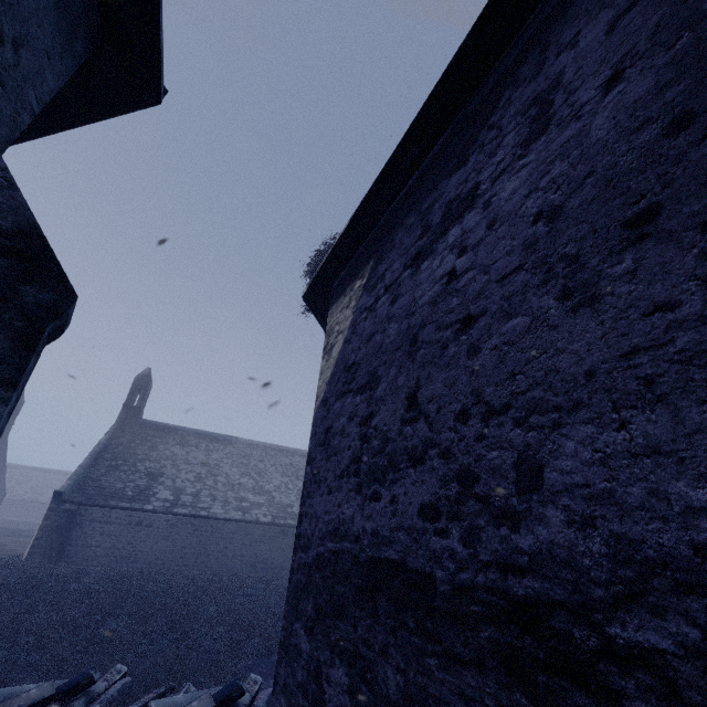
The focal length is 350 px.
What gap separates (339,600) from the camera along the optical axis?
12.3 ft

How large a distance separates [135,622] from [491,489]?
10.2m

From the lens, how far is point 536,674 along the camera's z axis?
6.16 feet

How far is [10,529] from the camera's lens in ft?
117

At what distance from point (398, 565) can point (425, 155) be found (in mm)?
4969

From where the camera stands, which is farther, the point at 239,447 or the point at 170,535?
the point at 239,447

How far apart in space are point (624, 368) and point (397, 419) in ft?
7.12

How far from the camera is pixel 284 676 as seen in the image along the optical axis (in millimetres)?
4441

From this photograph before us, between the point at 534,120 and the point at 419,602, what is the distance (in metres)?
4.10

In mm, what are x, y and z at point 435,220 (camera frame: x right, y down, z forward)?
(976, -1578, 4191)

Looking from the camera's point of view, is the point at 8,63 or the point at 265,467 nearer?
the point at 8,63

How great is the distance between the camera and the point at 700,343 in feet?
5.37

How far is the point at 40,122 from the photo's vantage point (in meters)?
4.77

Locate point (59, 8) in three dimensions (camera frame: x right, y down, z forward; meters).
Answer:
(-2.71, -3.17, 3.25)

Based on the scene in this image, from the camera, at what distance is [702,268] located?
171 centimetres

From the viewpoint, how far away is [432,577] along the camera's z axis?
270cm

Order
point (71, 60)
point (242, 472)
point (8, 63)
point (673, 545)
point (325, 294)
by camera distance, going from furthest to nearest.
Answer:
point (242, 472)
point (325, 294)
point (71, 60)
point (8, 63)
point (673, 545)

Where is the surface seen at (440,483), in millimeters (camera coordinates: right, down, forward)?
(710, 1063, 2895)

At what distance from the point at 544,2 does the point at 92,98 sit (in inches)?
208

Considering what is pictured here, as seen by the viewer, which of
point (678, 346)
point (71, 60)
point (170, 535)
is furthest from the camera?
point (170, 535)

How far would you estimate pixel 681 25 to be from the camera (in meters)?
2.12

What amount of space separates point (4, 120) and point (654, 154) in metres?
4.90
